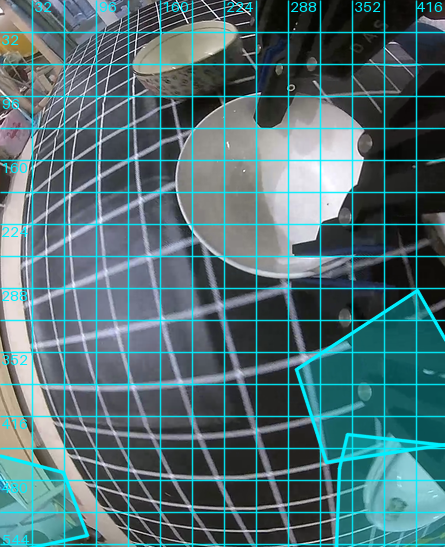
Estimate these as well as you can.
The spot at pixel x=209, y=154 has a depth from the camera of 144 millimeters.
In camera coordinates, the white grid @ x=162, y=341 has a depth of 180 millimeters.
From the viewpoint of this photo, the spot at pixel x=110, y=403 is 188 millimeters away.
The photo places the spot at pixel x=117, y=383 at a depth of 187 millimeters.
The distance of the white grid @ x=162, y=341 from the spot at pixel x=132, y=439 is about 116 millimeters.
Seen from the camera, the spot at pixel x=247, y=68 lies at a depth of 188 millimeters.
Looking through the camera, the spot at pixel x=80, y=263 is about 208 millimeters away.
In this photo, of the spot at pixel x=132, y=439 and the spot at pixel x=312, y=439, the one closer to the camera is the spot at pixel x=312, y=439.
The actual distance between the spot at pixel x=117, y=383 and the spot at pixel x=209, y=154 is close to 205 millimeters.
